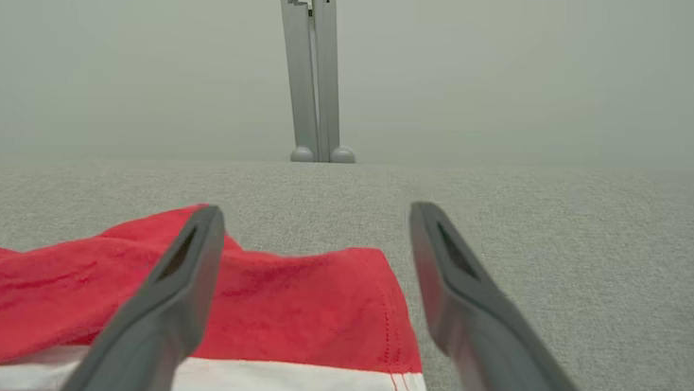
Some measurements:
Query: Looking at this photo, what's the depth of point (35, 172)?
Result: 455mm
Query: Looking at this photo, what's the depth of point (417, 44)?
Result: 672mm
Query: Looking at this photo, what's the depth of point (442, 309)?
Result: 87mm
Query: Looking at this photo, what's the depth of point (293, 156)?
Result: 786mm
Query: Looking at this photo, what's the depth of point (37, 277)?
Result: 224mm
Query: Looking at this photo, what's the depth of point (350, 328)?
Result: 200mm
